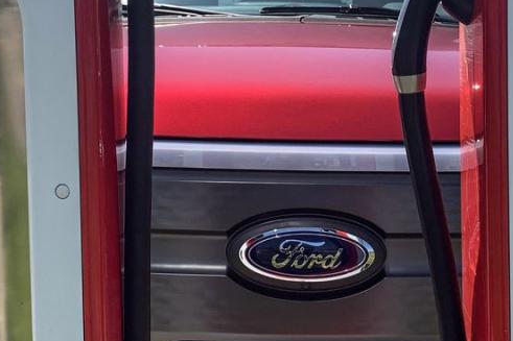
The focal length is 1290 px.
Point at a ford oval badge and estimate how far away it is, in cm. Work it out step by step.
Position in the image: (306, 256)
Edges: (227, 256), (385, 256)
Apparent size = 385 - 227 = 158 px
Actual size ≈ 32.9 cm
Distance = focal length · actual size / apparent size = 1290 · 32.9 / 158 = 268.6 cm
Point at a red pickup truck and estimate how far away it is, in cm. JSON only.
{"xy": [236, 315], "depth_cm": 271.0}
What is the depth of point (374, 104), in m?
2.784
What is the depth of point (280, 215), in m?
2.710
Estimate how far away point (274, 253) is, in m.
2.696
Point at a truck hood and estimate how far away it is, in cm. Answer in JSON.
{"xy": [301, 84], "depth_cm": 281.7}
